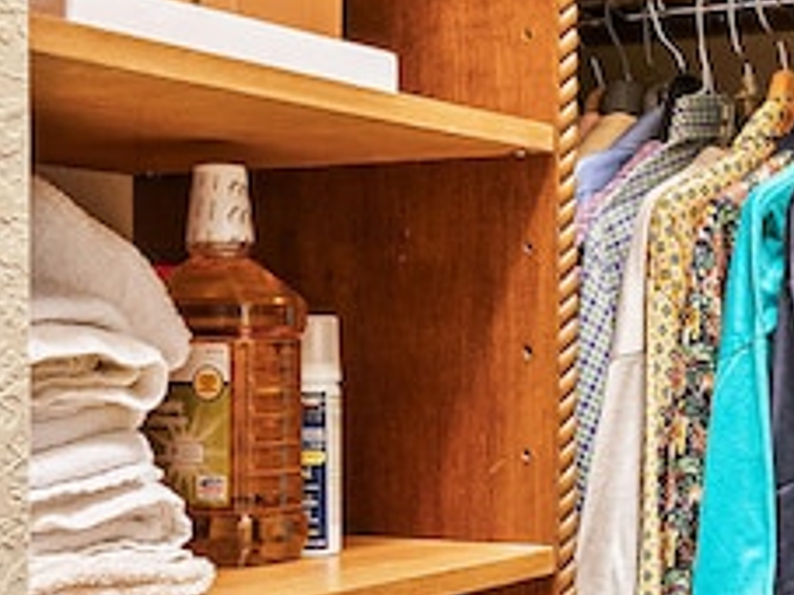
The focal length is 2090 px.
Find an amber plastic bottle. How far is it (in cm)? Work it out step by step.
Location: (236, 386)
Endpoints: (222, 162), (246, 565)
Size in pixels = √((246 - 222)² + (565 - 162)²) = 404 px
True size ≈ 24.7 cm
Depth = focal length × true size / size in pixels = 2090 × 24.7 / 404 = 127.8 cm
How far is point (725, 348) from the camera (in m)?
1.514
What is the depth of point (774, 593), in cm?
145.6
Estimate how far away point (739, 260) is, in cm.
150.8
